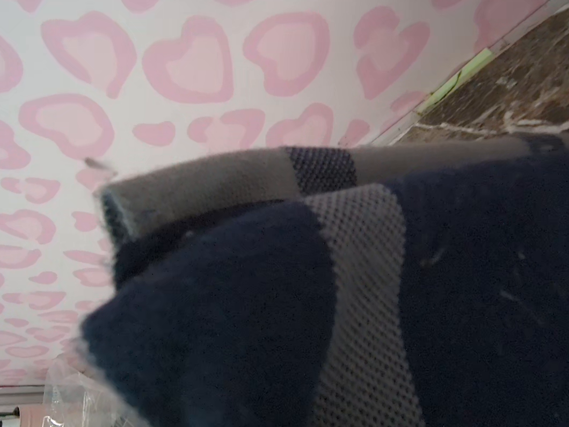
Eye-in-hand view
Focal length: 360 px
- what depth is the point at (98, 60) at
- Approximately 26.6 cm
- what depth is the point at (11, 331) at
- Approximately 57.4 cm
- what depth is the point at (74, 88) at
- Approximately 27.7 cm
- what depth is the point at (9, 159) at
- Approximately 31.5 cm
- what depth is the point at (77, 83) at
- Approximately 27.5 cm
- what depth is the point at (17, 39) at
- Approximately 24.1 cm
